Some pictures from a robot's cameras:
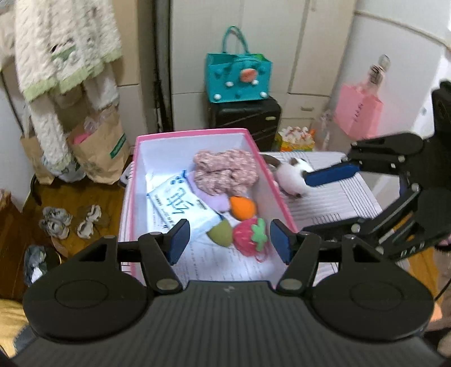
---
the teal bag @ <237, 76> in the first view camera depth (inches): 33.8
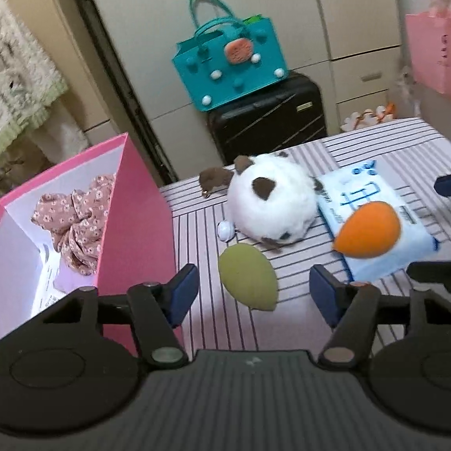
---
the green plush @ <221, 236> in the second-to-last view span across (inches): 1.5
